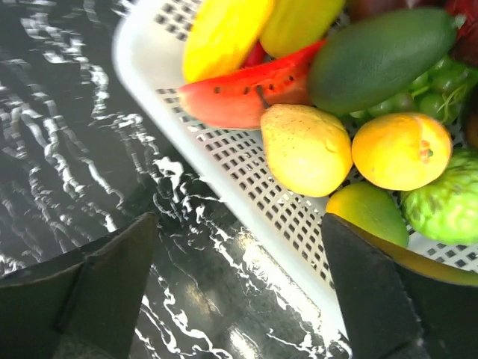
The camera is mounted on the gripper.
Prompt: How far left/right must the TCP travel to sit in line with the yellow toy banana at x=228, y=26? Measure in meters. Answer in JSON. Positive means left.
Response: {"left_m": 0.008}

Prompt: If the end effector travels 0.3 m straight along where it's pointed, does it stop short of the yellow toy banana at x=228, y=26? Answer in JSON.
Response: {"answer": false}

